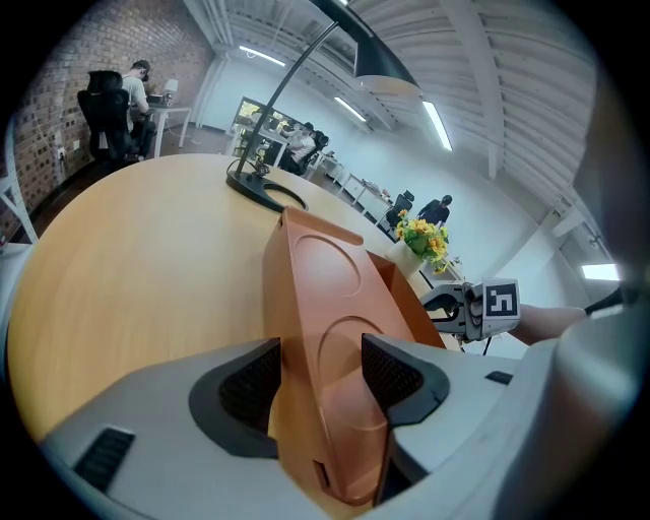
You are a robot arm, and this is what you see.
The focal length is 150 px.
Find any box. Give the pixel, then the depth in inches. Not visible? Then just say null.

x=326, y=305, 5 in

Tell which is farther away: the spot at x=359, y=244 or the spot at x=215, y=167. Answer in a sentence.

Comparing the spot at x=359, y=244 with the spot at x=215, y=167, the object at greater depth is the spot at x=215, y=167.

